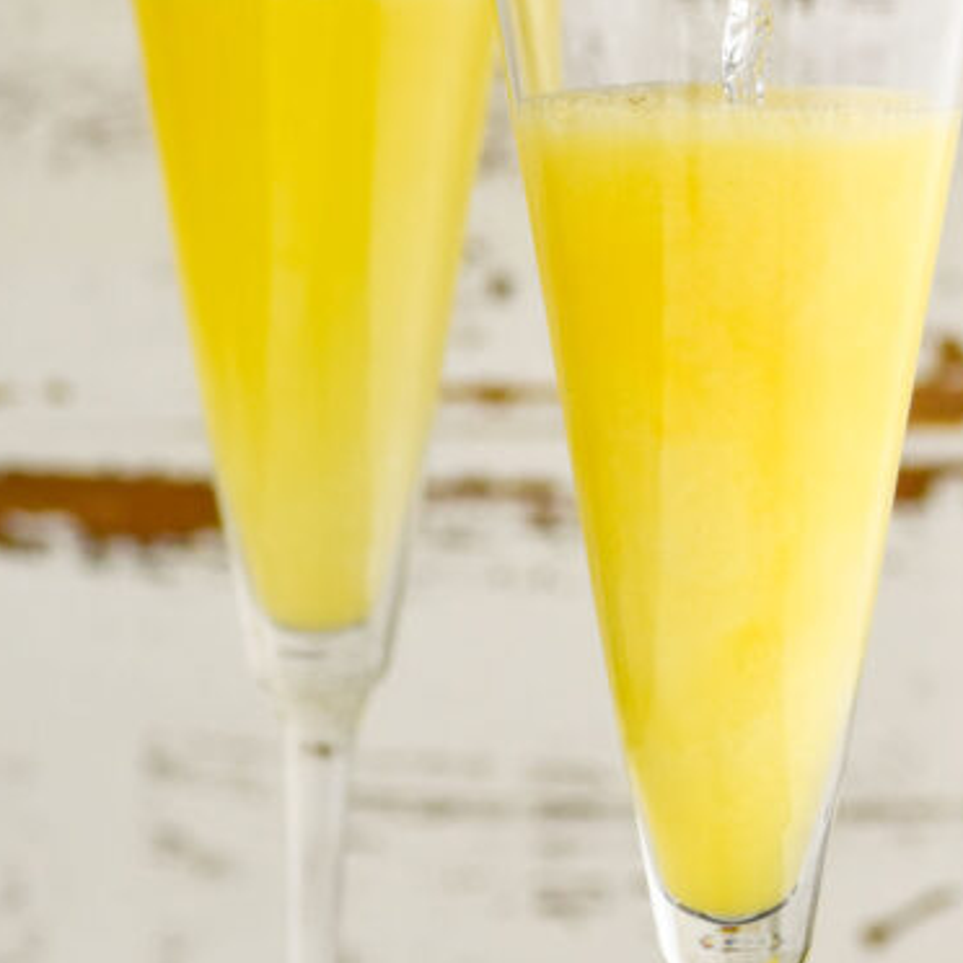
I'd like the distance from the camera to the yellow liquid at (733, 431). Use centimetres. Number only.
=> 69.6
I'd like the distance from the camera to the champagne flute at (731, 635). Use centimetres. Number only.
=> 70.3
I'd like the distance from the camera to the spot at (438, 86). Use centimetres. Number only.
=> 87.3
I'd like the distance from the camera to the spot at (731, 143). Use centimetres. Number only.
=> 68.9
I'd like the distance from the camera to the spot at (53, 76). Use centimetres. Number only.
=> 118.2
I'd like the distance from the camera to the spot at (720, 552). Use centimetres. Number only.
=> 70.1
